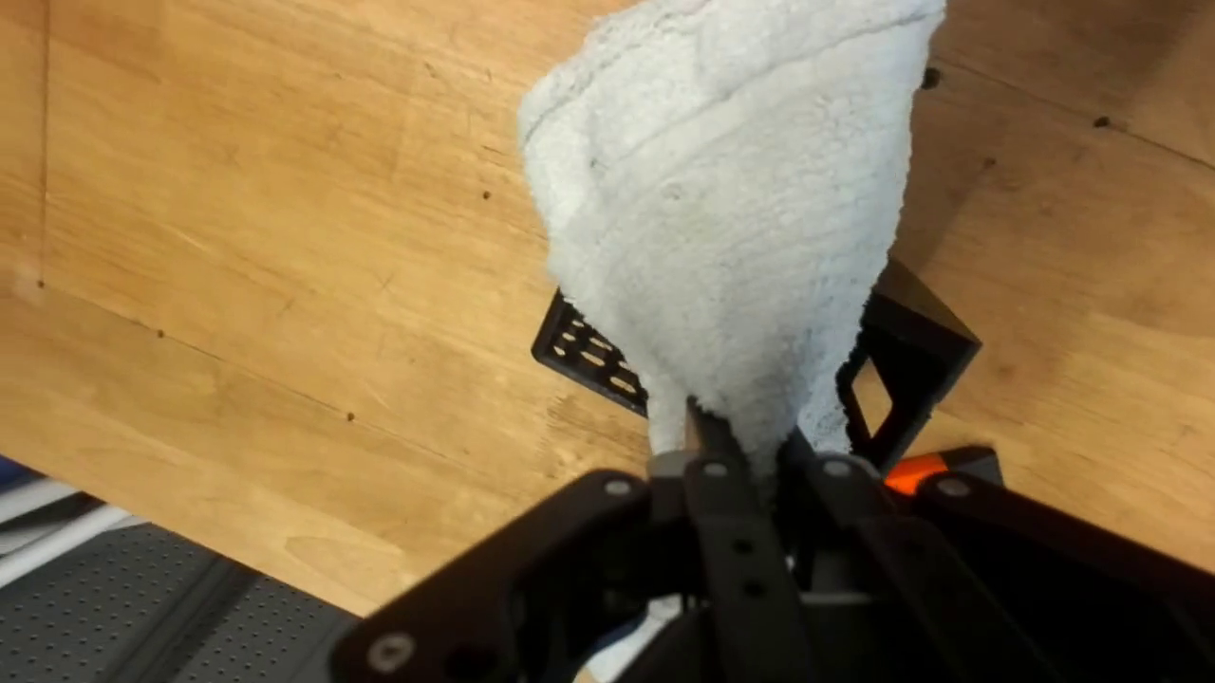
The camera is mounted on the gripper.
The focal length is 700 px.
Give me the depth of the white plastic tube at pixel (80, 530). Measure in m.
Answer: roughly 0.93 m
